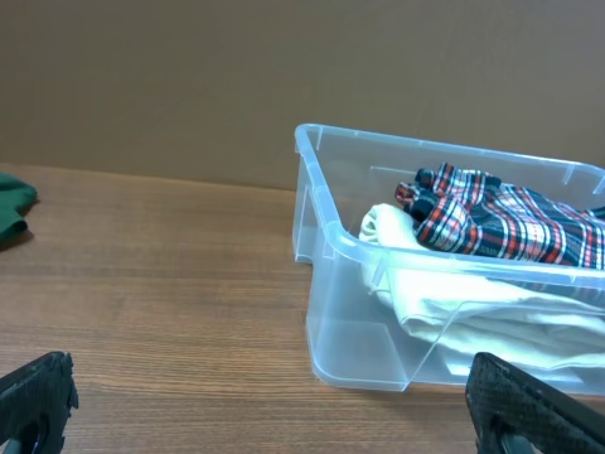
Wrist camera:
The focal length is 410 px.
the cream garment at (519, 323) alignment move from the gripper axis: Right: 160 millimeters, down: 100 millimeters.
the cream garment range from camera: 264 millimeters.
